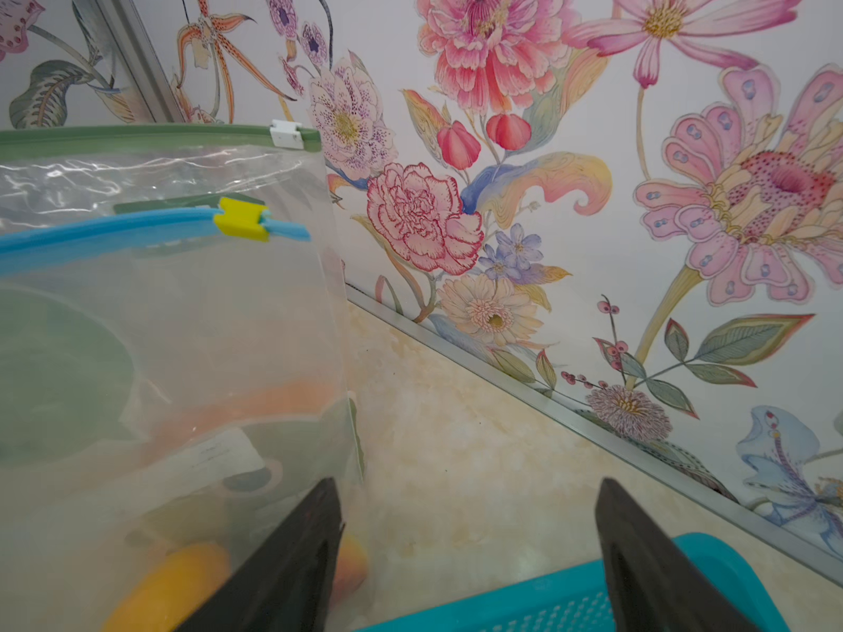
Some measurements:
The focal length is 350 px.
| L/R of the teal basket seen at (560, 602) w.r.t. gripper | Right. |
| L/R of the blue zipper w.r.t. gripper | Left. |
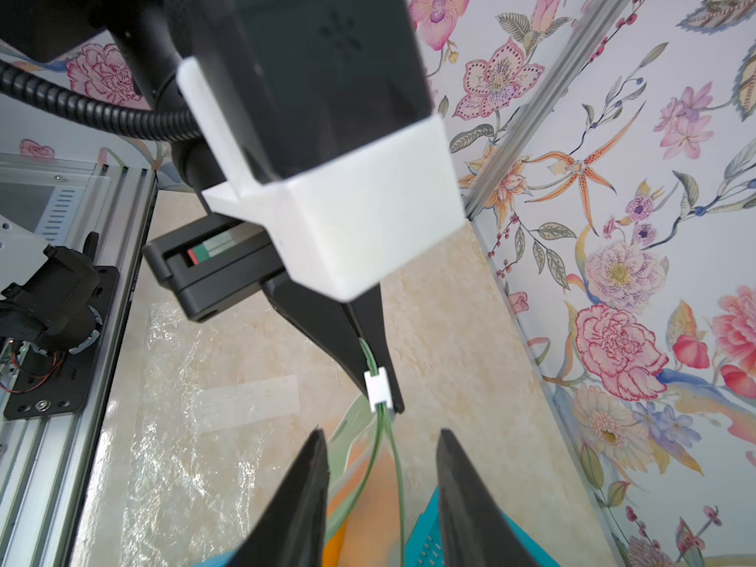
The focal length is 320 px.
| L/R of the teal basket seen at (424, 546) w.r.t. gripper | Right. |
